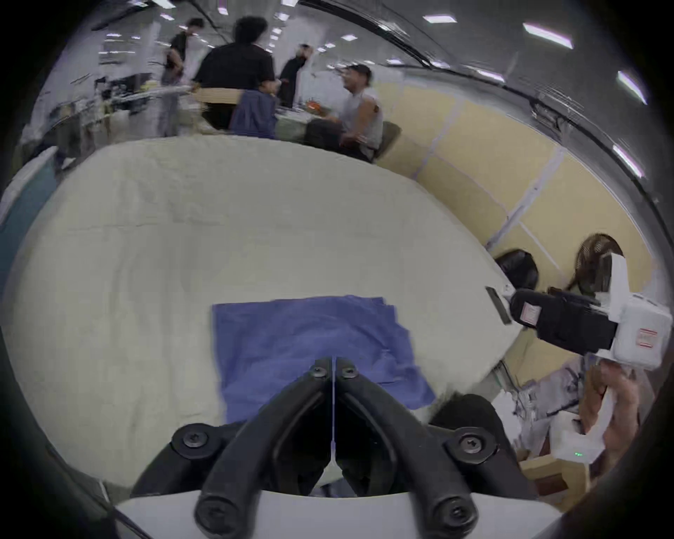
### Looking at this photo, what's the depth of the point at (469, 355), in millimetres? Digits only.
371

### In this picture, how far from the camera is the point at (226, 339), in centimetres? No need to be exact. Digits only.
23

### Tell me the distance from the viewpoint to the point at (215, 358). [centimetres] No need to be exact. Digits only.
21

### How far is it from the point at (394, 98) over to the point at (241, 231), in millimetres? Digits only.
2737

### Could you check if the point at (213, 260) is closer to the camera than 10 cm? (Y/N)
N

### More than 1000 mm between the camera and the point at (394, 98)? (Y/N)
Y

